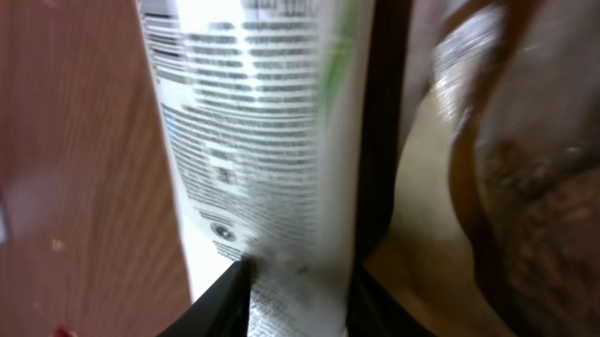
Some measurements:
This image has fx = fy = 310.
The camera depth at the spot at (127,205) is 7.1 in.
The depth of the spot at (133,197) is 6.8 in.
Checking the spot at (44,154) against the spot at (15,45), the one with less depth is the spot at (15,45).
The real-world distance between the spot at (127,205) and the spot at (44,154) is approximately 3.4 in.
As the crow flies, the spot at (15,45) to the spot at (133,197) is 4.4 in.
Measured from the camera, the spot at (202,32) is 2.8 in away.
